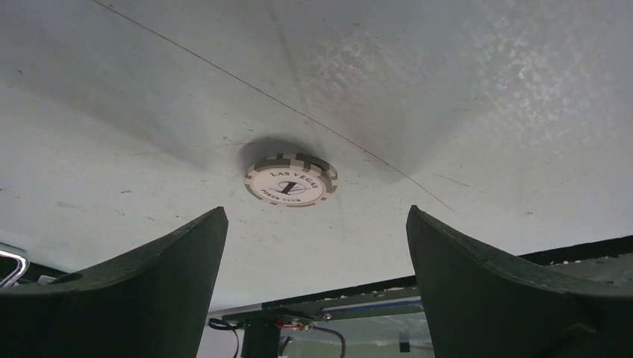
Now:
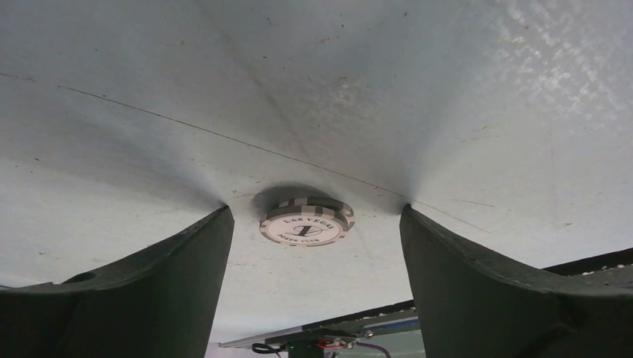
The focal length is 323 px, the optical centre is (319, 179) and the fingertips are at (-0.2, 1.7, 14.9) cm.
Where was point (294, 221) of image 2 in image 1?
[281, 174]
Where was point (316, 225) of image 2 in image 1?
[301, 182]
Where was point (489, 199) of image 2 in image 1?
[465, 177]
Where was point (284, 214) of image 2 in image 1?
[272, 165]
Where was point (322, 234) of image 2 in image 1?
[305, 194]
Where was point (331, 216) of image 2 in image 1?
[318, 173]
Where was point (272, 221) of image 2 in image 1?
[259, 172]
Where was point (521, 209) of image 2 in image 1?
[491, 192]
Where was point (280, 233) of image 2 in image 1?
[264, 187]
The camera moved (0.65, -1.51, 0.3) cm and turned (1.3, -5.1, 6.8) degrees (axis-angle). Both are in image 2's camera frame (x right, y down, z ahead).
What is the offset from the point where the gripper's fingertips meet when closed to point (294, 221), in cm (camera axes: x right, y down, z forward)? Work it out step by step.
In image 1: (281, 174)
Lens distortion: small
Corrected for the turn = (281, 174) rotated by (-1.3, 5.1, -6.8) degrees = (310, 184)
Shift in y = 184 − 221 = -37 px
Pixels from centre = 184 − 179 = 5 px
Depth = (focal length × move down − pixels from centre × move ahead) ÷ shift = (323 × (-1.51) − 5 × 0.3) ÷ (-37) = (-487.73 − 1.5) ÷ (-37) = -489.23 ÷ (-37) = 13.2 cm
Right of the camera = (x − centre x) × depth ÷ focal length = (294 − 319) × 13.2 ÷ 323 = -1.0 cm
Down from the camera = (y − centre y) × depth ÷ focal length = (221 − 179) × 13.2 ÷ 323 = 1.7 cm
From the fingertips = (right, down, depth) − fingertips = (-1.0, 1.7, 13.2) − (-0.2, 1.7, 14.9) = (-0.8, 0.0, -1.7) cm
Between the fingers? maybe
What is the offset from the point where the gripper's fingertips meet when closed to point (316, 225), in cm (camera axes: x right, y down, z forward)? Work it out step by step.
In image 1: (301, 182)
Lens distortion: small
Corrected for the turn = (301, 182) rotated by (-1.3, 5.1, -6.8) degrees = (331, 190)
Shift in y = 190 − 225 = -35 px
Pixels from centre = 190 − 179 = 11 px
Depth = (focal length × move down − pixels from centre × move ahead) ÷ shift = (323 × (-1.51) − 11 × 0.3) ÷ (-35) = (-487.73 − 3.3) ÷ (-35) = -491.03 ÷ (-35) = 14.0 cm
Right of the camera = (x − centre x) × depth ÷ focal length = (316 − 319) × 14.0 ÷ 323 = -0.1 cm
Down from the camera = (y − centre y) × depth ÷ focal length = (225 − 179) × 14.0 ÷ 323 = 2.0 cm
From the fingertips = (right, down, depth) − fingertips = (-0.1, 2.0, 14.0) − (-0.2, 1.7, 14.9) = (0.1, 0.3, -0.9) cm
Between the fingers? yes
